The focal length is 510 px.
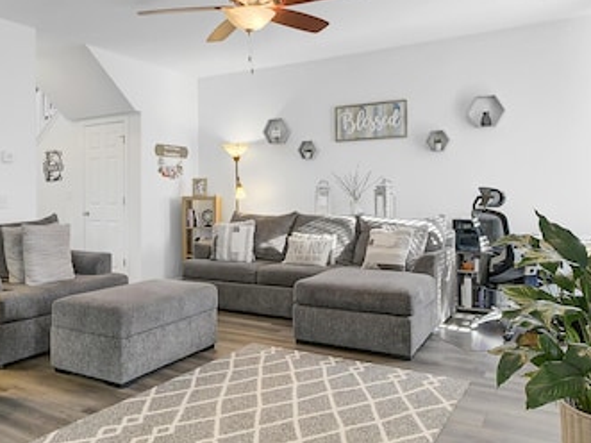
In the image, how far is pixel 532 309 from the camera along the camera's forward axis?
158cm

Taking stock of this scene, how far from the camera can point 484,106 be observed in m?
5.30

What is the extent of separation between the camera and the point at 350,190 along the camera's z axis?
596cm

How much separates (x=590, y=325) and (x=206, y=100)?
19.5ft

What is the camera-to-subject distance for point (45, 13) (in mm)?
4147

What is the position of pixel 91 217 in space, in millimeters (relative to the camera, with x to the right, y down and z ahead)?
(-2652, -62, 6340)

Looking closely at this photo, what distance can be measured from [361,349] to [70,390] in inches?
78.1

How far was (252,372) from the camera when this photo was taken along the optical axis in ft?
10.7

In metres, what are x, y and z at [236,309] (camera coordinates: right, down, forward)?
(-0.59, 0.84, 4.95)

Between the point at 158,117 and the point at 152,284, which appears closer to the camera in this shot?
the point at 152,284

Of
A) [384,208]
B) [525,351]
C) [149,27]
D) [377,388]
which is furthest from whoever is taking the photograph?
[384,208]

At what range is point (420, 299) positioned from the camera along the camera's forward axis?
375 cm

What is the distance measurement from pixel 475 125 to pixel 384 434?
374 cm

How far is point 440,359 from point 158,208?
3.85 meters

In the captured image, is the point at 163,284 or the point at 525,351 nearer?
the point at 525,351

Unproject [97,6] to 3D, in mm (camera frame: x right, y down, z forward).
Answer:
(-1671, -1812, 4022)

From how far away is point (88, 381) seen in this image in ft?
9.91

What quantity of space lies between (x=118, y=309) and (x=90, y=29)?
120 inches

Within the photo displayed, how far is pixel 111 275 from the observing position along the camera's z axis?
4067 mm

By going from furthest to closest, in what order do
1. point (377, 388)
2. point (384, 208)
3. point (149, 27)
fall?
point (384, 208) > point (149, 27) > point (377, 388)

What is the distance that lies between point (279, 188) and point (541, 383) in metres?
5.10

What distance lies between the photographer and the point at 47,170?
6689 millimetres

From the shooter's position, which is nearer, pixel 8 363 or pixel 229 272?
pixel 8 363
